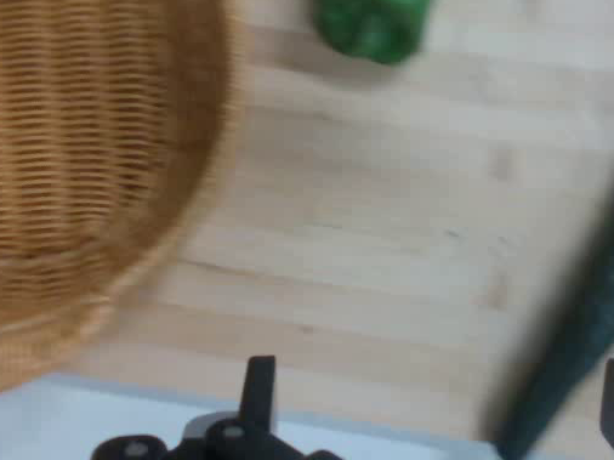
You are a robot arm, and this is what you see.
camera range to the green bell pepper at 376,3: 37 cm
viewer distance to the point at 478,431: 38 cm
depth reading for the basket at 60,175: 41 cm
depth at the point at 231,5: 37 cm
